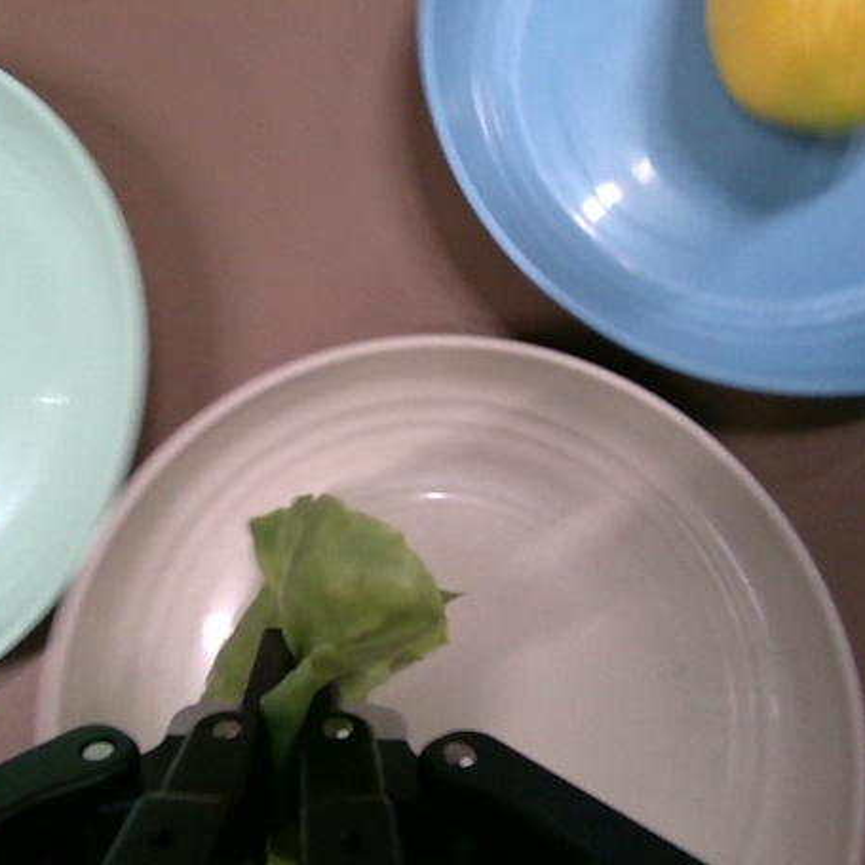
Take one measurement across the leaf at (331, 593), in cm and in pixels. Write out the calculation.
Physical span ≈ 4.9 cm
Opposite edges: (206, 685), (406, 539)
Apparent span = √((406 − 206)² + (685 − 539)²) = 248 px
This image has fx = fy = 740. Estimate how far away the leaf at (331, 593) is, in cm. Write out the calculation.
Distance = focal length × physical span / apparent span = 740 × 4.9 / 248 = 14.6 cm
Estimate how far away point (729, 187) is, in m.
0.204
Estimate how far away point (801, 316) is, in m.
0.196
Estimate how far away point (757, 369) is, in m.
0.183
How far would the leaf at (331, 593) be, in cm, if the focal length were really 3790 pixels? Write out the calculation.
Distance = focal length × physical span / apparent span = 3790 × 4.9 / 248 = 74.9 cm
